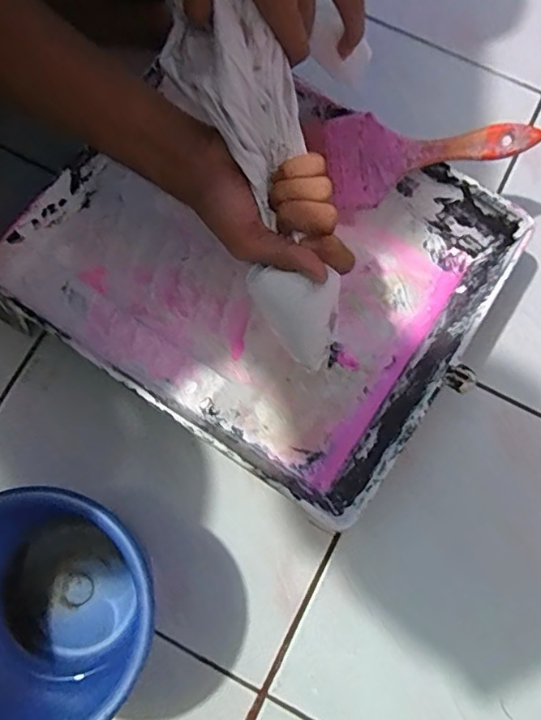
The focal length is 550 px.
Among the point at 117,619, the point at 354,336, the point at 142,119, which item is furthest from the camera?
the point at 354,336

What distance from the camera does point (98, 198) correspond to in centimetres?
46.5

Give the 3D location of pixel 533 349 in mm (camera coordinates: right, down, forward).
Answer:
(232, -9, 495)

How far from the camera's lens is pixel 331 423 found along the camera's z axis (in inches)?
18.35

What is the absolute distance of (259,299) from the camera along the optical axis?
1.192 feet

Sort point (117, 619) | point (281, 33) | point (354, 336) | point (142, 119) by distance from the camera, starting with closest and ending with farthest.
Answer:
point (281, 33), point (142, 119), point (117, 619), point (354, 336)

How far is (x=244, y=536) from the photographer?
1.467 feet

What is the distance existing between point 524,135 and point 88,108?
31.8cm

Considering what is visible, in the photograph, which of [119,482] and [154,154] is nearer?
[154,154]

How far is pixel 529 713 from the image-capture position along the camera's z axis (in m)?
0.426

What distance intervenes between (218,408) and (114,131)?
218 mm

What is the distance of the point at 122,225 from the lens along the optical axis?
462 mm

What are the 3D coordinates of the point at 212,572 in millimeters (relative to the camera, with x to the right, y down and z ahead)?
(-47, 170, 438)

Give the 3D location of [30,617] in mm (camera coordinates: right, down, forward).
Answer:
(-182, 195, 406)

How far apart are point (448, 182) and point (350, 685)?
40.9cm

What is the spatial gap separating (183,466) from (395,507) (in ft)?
0.584

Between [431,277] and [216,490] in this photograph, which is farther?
[431,277]

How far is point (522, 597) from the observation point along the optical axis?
1.458ft

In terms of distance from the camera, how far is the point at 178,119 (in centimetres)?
37.0

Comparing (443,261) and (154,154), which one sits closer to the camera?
(154,154)

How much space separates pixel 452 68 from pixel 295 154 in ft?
1.012

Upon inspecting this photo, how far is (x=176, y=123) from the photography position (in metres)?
0.369

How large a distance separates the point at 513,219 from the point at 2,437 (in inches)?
18.08
